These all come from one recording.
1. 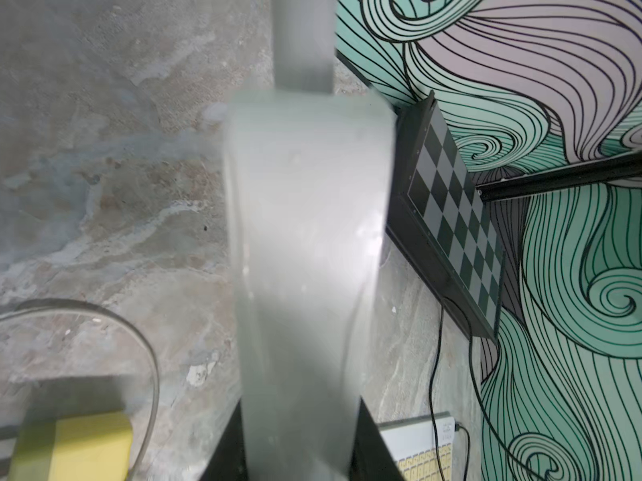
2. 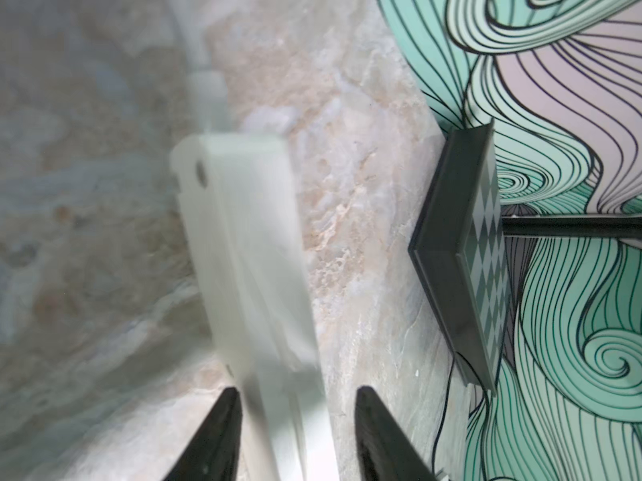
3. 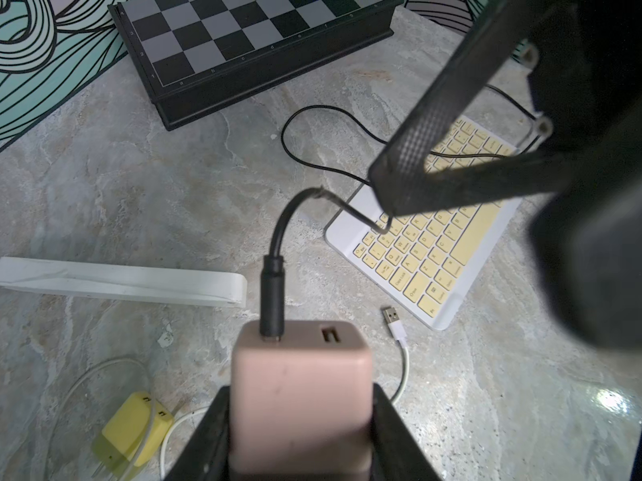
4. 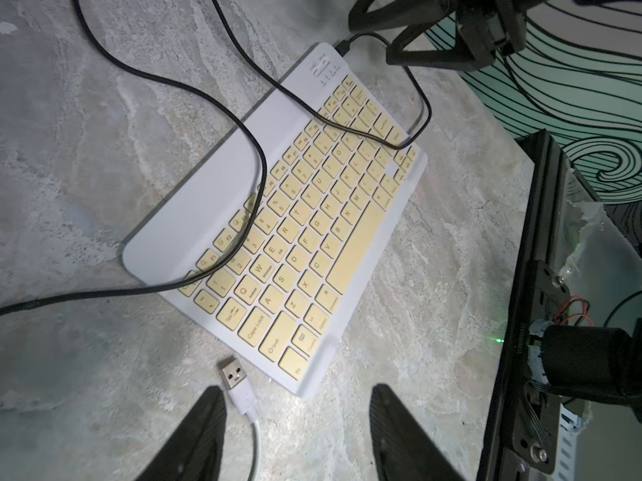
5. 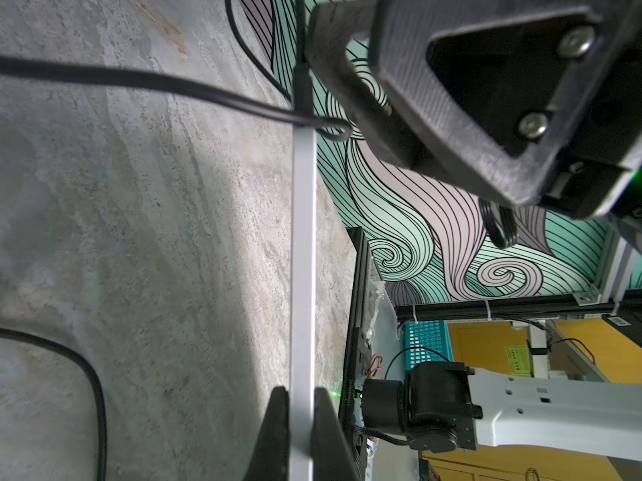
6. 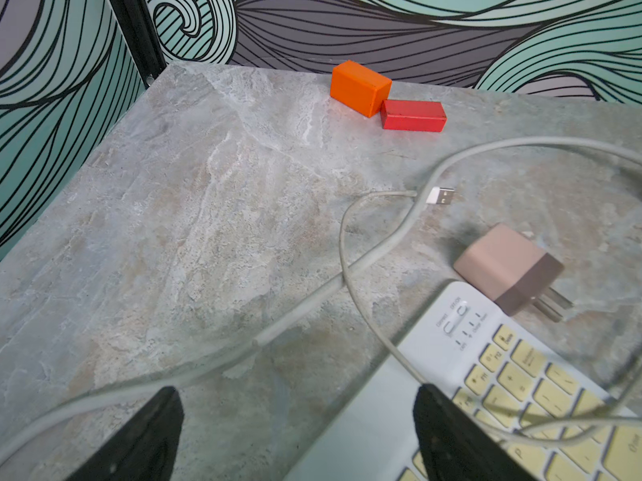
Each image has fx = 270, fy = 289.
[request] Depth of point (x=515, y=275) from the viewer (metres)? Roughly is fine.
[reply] 0.19 m
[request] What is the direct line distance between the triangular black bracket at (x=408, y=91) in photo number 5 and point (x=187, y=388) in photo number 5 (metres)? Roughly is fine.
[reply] 0.19 m
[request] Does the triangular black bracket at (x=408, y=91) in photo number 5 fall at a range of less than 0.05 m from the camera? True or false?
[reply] False
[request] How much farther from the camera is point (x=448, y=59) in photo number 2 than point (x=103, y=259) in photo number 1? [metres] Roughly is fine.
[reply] 0.13 m
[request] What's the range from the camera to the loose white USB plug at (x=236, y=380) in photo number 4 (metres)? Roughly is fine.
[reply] 0.17 m
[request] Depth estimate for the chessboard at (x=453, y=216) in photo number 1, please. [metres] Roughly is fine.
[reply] 0.40 m
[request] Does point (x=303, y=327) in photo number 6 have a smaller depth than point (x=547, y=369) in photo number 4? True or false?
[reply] True
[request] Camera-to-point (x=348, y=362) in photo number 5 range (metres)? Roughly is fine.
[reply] 0.41 m
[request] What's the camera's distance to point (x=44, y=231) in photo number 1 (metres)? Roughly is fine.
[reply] 0.13 m
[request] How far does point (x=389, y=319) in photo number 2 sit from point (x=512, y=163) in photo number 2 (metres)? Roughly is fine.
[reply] 0.34 m
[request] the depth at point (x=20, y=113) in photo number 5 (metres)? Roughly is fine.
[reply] 0.11 m
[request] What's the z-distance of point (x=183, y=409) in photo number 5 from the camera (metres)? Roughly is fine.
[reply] 0.16 m
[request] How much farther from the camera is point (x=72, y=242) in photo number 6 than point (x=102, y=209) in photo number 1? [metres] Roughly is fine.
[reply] 0.06 m
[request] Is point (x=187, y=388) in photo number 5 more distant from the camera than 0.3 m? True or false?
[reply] False
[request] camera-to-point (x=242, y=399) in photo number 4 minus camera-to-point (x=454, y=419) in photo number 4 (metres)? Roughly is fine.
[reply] -0.08 m
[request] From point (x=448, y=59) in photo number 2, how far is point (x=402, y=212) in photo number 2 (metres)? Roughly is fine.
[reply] 0.15 m
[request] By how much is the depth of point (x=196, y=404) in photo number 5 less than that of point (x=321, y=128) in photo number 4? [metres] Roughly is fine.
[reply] 0.07 m
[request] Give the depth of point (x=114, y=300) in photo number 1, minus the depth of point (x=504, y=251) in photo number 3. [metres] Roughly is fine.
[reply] -0.17 m
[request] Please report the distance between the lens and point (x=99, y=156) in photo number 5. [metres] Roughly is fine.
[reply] 0.14 m
